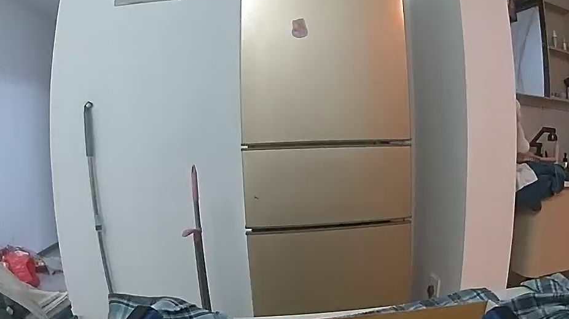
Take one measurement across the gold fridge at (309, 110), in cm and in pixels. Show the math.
True span ≈ 51.7 cm
Endpoints: (241, 113), (408, 106)
Span in pixels = √((408 - 241)² + (113 - 106)²) = 167 px
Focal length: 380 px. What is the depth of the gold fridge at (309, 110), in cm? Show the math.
Depth = focal length · true span / span in pixels = 380 · 51.7 / 167 = 117.6 cm
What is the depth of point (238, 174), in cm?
158.2
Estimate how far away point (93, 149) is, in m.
1.438
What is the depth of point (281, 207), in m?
1.123
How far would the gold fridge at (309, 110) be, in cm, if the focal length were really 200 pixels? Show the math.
Depth = focal length · true span / span in pixels = 200 · 51.7 / 167 = 61.9 cm
